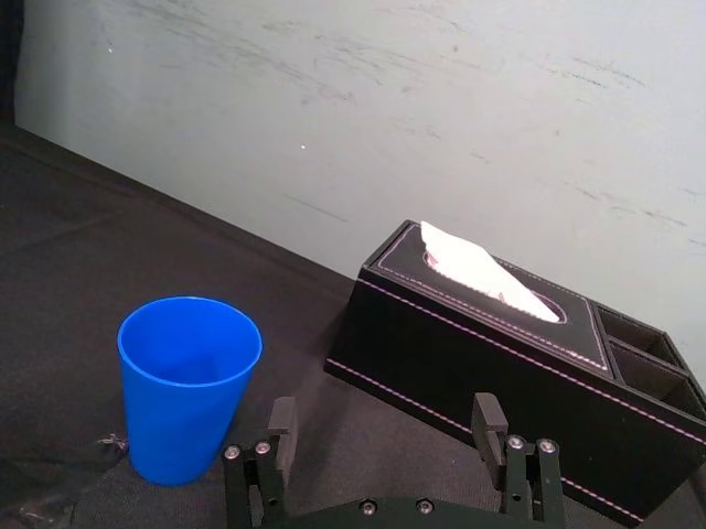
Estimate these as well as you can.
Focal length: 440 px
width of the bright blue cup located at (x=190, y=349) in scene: 53mm.
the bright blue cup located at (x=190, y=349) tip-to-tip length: 92mm.
